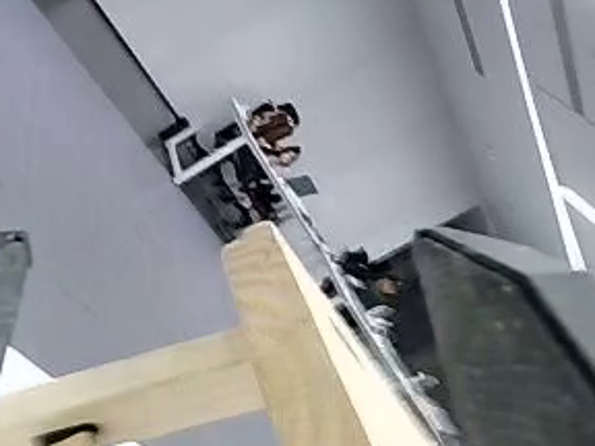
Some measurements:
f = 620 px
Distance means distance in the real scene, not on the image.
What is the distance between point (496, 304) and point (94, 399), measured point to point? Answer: ~17.9 centimetres
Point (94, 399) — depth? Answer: ~21.7 centimetres
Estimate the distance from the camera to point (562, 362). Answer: ~6.5 centimetres
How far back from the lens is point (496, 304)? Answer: ~7.6 centimetres
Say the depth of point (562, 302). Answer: ~7.0 centimetres
